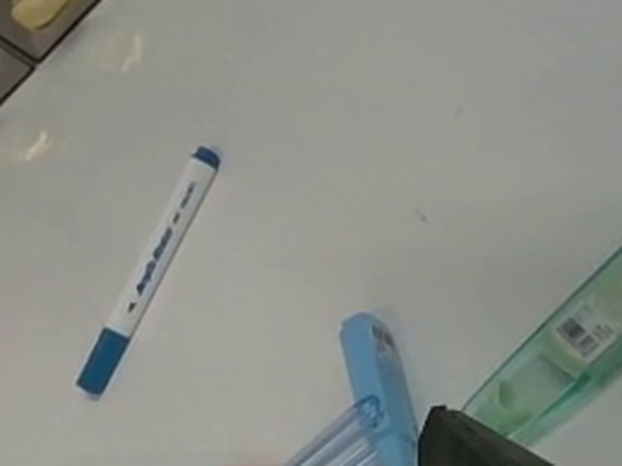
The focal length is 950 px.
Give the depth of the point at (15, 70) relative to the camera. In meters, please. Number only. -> 0.541
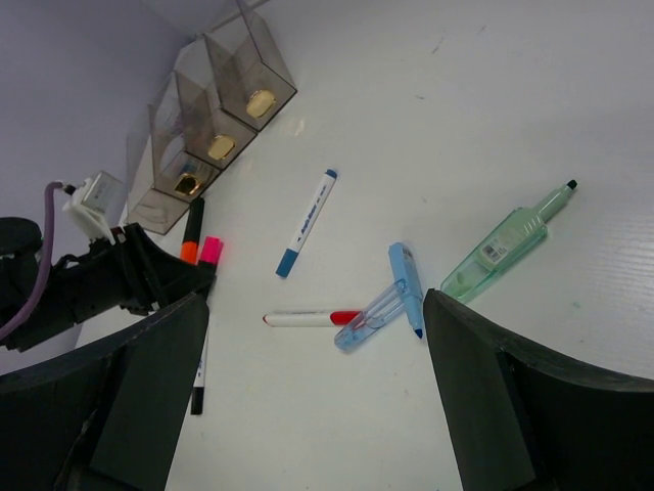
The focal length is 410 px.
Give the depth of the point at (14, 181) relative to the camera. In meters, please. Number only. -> 0.680
